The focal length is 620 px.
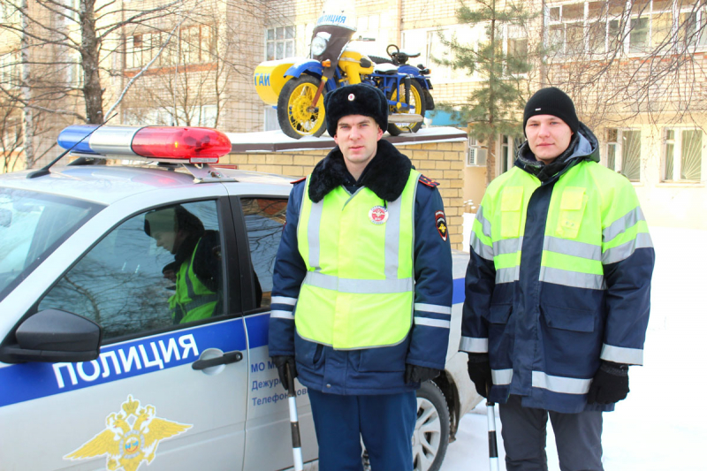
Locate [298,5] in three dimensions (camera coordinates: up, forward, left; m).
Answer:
(8.71, 23.33, 2.09)

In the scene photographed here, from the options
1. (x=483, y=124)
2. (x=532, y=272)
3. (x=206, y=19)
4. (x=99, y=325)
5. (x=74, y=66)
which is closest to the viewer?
(x=99, y=325)

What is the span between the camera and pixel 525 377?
7.67 feet

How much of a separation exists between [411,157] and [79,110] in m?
19.5

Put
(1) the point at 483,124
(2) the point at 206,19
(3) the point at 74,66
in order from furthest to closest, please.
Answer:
(1) the point at 483,124
(3) the point at 74,66
(2) the point at 206,19

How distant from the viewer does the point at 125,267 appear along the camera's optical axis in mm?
2273

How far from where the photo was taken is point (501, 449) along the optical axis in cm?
385

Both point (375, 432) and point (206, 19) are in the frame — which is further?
point (206, 19)

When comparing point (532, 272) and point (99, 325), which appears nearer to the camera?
point (99, 325)

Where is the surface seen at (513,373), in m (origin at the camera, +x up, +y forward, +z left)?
(-0.53, 2.38, -0.62)

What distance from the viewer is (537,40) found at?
14.8 metres

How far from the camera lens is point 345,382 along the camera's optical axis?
2.33 meters

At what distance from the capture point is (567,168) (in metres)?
2.36

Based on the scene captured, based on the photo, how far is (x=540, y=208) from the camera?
2389 mm

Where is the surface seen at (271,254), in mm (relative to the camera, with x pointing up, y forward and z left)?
(-88, 2787, 370)

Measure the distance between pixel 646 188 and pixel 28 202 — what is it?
19540 mm

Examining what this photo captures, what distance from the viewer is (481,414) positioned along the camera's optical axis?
14.7 feet

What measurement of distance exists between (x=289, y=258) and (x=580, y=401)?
49.0 inches

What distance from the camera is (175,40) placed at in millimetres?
9148

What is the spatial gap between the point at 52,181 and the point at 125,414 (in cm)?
105

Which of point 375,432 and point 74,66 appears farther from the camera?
point 74,66

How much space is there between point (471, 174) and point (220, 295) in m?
22.0

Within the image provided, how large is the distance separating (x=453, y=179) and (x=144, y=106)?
12.9 m
